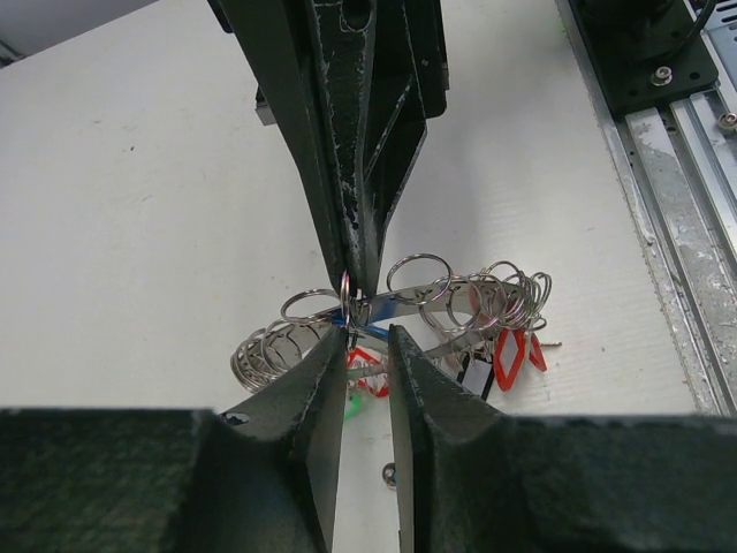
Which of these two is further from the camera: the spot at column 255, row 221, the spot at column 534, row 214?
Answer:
the spot at column 255, row 221
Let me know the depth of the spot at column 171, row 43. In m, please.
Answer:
~0.530 meters
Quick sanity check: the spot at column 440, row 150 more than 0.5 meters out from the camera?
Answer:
no
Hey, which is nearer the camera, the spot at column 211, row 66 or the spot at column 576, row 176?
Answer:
the spot at column 576, row 176
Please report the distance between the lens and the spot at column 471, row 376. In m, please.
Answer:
~0.302 meters
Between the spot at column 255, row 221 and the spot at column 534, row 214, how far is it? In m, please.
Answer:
~0.235 meters
